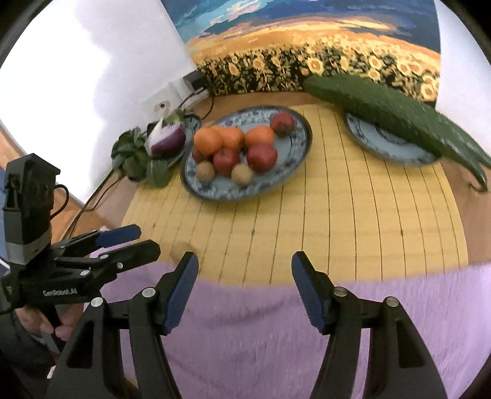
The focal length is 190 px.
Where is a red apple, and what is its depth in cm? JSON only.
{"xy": [226, 158], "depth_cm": 20.3}
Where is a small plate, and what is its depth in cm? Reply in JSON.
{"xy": [294, 147], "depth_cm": 20.7}
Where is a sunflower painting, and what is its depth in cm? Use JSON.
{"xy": [249, 46], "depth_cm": 25.6}
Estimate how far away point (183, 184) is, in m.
0.221
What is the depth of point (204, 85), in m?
0.341
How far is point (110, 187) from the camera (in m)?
0.374
